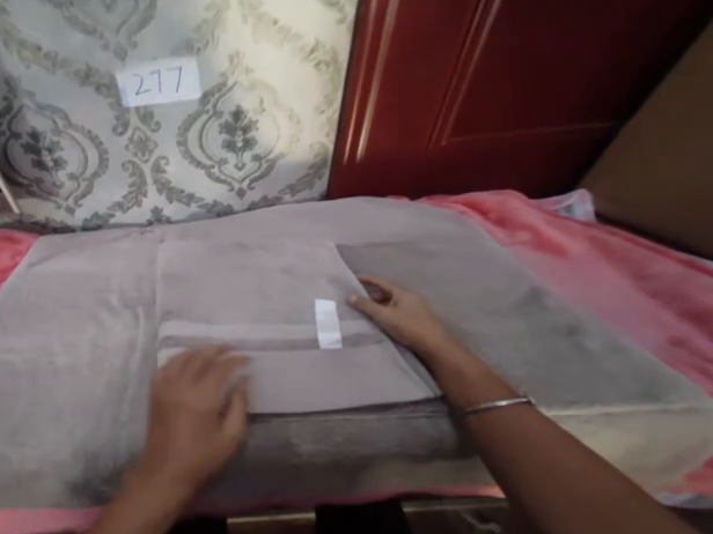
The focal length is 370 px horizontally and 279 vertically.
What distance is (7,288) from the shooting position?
433 millimetres

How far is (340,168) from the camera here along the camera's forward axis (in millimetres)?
774

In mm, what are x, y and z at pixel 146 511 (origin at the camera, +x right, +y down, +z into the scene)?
(-133, 223, 217)

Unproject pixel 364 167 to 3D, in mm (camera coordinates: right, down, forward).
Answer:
(8, -246, 789)

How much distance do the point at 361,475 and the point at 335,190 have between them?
624mm

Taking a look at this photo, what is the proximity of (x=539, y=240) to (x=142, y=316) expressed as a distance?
0.615 metres

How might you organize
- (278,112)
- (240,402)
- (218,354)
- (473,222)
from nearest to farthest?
(240,402)
(218,354)
(278,112)
(473,222)

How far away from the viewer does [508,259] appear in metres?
0.686

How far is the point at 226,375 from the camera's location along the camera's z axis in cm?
29.0

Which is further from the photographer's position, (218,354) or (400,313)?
(400,313)

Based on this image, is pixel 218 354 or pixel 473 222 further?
pixel 473 222

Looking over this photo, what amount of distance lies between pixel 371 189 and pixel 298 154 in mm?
181

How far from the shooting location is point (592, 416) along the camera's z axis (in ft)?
1.538

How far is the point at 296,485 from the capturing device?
15.63 inches

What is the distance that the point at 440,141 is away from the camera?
809 millimetres

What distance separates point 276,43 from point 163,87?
7.32 inches

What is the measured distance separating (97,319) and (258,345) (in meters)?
0.231

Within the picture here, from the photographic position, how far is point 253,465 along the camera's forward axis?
0.338 metres

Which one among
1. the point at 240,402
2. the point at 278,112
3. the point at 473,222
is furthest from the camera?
the point at 473,222

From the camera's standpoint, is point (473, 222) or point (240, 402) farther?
point (473, 222)

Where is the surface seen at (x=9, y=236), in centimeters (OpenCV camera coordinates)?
(-60.7, -8.0, 50.5)

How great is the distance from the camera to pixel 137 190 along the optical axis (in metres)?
0.635

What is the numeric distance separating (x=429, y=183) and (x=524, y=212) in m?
0.171
